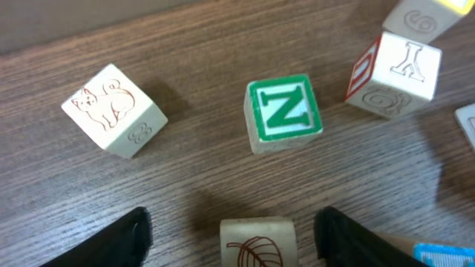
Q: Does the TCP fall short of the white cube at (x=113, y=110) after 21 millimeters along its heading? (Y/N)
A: Y
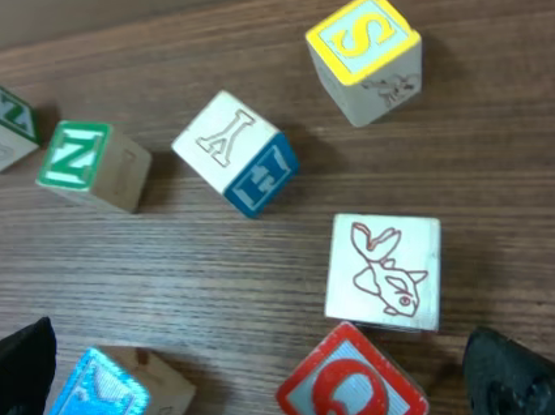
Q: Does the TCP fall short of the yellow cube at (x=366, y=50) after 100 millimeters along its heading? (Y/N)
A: N
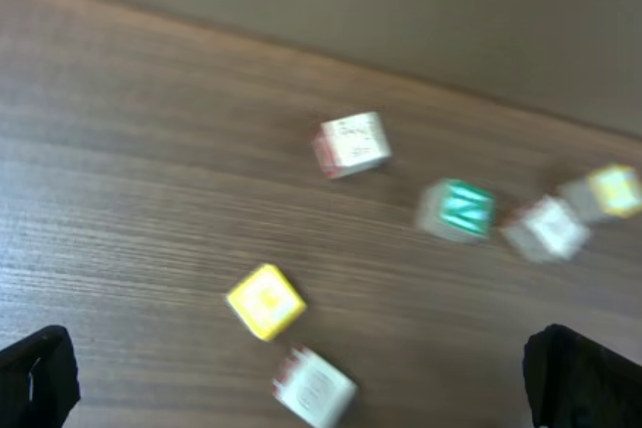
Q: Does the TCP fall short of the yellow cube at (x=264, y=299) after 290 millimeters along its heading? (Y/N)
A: N
